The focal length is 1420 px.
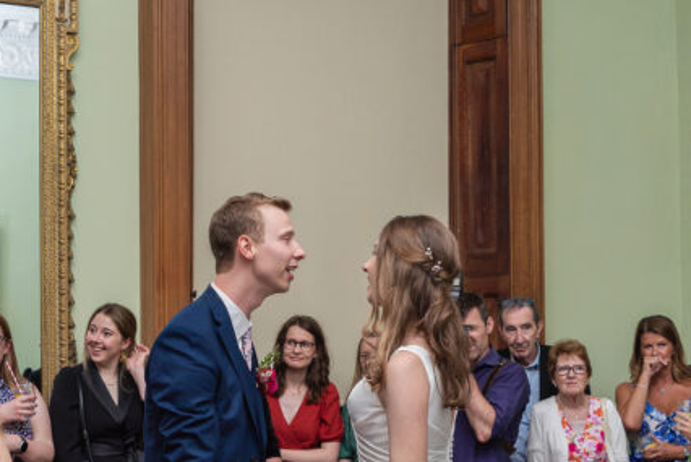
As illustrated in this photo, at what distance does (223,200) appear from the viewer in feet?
25.4

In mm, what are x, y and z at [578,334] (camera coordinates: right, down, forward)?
(1402, 625, 8547)

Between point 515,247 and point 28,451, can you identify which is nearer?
point 28,451

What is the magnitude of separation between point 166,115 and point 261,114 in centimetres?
89

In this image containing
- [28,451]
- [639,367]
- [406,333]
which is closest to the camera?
[406,333]

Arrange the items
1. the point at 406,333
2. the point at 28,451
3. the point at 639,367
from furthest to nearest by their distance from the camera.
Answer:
the point at 639,367
the point at 28,451
the point at 406,333

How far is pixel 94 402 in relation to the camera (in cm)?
651

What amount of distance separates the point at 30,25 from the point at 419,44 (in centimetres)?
255

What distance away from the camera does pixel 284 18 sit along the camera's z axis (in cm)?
812

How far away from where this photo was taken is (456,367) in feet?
13.1

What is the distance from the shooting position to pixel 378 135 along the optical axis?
8381mm

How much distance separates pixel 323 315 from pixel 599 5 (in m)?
2.64

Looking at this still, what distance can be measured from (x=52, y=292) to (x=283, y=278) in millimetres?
3087

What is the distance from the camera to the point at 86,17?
7.21m

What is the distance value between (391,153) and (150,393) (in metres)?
4.72

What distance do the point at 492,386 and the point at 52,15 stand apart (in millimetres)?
2834

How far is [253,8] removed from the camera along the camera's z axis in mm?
8002

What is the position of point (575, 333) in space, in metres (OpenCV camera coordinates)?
(1.38, 0.61, 8.54)

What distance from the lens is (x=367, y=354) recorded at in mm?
4539

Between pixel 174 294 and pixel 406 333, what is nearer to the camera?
pixel 406 333

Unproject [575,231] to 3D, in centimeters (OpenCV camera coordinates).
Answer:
(139, 0, 861)

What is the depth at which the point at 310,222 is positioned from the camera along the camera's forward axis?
8.04 metres

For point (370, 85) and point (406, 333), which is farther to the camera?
point (370, 85)
